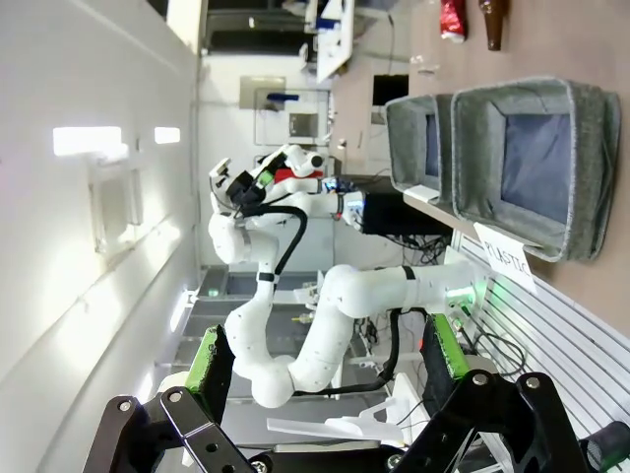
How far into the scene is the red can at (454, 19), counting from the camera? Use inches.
24.3 inches

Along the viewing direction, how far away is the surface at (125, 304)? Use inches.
116.6 inches

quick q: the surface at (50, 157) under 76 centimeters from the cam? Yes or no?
no

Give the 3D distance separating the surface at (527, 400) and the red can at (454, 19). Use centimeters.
78.0 centimeters

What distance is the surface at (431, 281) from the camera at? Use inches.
36.3 inches

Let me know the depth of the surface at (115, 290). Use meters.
2.776 meters

